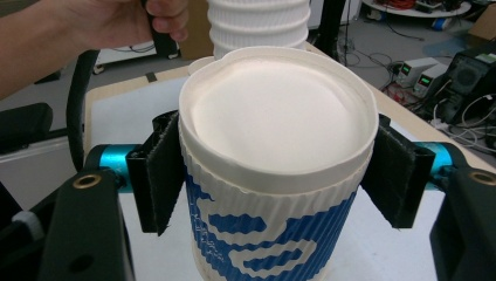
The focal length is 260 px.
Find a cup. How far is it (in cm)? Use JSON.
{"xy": [280, 123], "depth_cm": 7.9}
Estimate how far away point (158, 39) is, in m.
0.269
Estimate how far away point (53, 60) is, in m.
0.273
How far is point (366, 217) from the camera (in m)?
0.324
